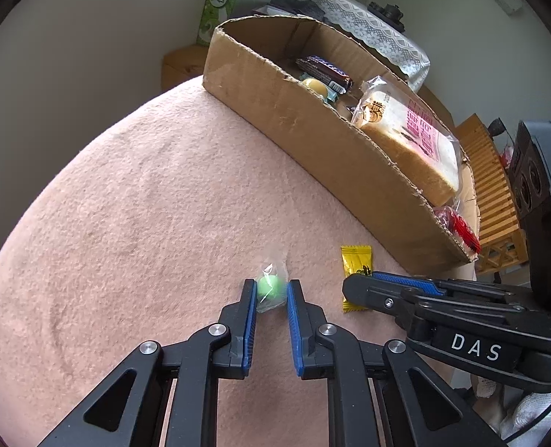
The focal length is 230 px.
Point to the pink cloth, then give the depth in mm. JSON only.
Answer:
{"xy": [147, 204], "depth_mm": 117}

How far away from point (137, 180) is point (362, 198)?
14.6 cm

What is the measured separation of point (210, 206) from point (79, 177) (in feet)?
0.310

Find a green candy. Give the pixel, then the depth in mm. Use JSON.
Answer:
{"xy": [270, 289], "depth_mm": 119}

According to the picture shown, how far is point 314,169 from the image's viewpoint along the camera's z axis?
0.157 m

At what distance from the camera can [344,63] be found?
0.698ft

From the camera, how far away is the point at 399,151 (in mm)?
146

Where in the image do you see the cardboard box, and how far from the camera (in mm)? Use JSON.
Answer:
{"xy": [313, 130], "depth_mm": 127}

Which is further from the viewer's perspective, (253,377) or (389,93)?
(389,93)

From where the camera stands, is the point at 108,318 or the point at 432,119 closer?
the point at 108,318

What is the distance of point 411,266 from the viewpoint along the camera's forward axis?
159 millimetres

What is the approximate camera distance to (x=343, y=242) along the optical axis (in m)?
0.158

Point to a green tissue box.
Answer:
(217, 12)

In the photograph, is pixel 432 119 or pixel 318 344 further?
pixel 432 119

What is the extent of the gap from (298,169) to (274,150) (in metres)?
0.023

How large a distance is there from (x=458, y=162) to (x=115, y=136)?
0.287 m

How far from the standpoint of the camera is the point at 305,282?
136 millimetres

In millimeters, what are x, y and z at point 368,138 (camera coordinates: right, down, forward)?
(49, -45, 107)

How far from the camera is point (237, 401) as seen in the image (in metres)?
0.096

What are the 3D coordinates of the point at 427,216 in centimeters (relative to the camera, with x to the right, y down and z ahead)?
(9.0, -0.5, 11.3)

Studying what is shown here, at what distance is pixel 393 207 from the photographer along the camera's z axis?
0.425 feet
